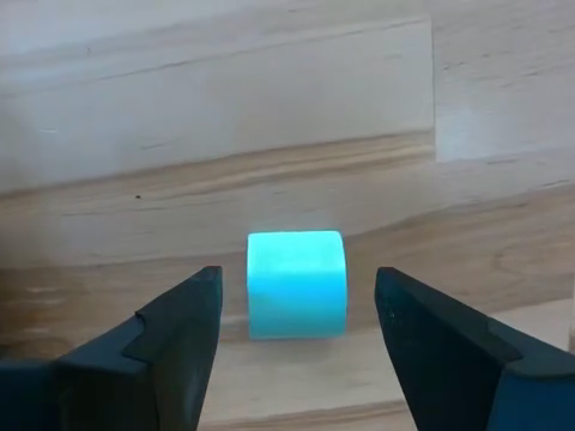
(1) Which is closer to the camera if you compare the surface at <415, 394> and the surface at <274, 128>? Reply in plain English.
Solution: The closer one is the surface at <415, 394>.
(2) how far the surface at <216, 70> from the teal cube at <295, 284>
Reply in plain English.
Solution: Approximately 2.6 inches.
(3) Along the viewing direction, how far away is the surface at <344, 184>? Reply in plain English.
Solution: 4.8 inches from the camera.
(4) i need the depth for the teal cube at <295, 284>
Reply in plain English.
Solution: Roughly 4.3 inches.
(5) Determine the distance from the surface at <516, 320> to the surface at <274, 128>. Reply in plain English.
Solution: About 4.2 inches.
